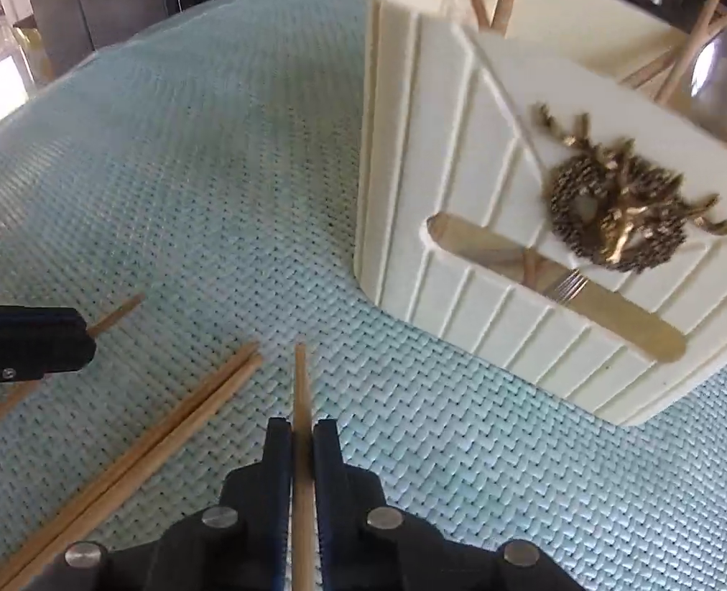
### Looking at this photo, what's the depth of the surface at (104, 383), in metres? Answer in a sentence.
The range from the camera to the surface at (104, 383) is 0.158m.

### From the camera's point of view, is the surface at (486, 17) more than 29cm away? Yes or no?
no

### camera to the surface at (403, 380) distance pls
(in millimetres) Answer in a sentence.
In this image, the depth of the surface at (403, 380) is roughly 171mm.

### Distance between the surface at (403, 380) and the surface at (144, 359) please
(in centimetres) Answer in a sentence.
Between the surface at (403, 380) and the surface at (144, 359), the distance is 10.7cm.

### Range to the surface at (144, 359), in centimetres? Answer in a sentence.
Measured from the camera, the surface at (144, 359) is 16.7cm away.

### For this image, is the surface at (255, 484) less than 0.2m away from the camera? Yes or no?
yes

